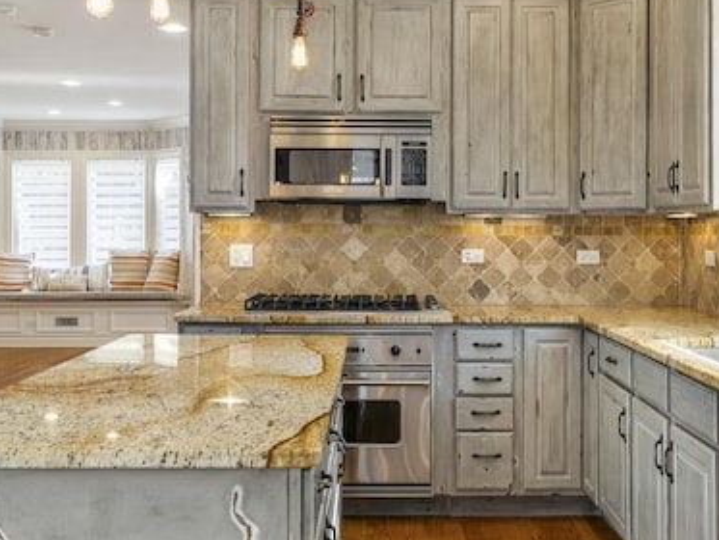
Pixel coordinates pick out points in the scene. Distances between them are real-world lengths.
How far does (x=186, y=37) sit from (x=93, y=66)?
4.78ft

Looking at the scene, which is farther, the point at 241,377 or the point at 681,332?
the point at 681,332

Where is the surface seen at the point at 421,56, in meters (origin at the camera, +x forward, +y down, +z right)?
(4.41, -1.02, 0.29)

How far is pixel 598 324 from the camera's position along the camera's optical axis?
12.6ft

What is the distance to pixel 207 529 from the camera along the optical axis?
1.75 meters

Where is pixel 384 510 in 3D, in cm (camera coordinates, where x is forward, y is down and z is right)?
(430, 109, 12)

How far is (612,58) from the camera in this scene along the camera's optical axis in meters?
4.25

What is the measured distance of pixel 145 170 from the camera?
36.0 ft

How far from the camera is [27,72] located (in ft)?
25.1

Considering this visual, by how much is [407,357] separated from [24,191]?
319 inches

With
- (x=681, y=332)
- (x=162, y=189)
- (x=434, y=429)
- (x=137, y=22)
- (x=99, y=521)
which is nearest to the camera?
(x=99, y=521)

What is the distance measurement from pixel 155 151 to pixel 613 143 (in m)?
7.61

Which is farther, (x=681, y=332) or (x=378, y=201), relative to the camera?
(x=378, y=201)

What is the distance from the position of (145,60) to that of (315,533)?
5.73 meters

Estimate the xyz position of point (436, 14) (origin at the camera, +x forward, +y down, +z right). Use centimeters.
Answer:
(441, -122, 37)

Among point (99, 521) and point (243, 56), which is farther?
point (243, 56)

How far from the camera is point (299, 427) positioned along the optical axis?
1.85 metres

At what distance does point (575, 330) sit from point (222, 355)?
190cm

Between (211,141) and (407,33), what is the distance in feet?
3.50

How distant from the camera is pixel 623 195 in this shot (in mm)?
4247

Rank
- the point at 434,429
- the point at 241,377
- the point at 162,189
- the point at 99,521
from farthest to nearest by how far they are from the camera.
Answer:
the point at 162,189, the point at 434,429, the point at 241,377, the point at 99,521

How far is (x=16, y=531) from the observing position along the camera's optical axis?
1.76 m

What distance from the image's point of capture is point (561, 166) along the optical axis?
4.42 meters
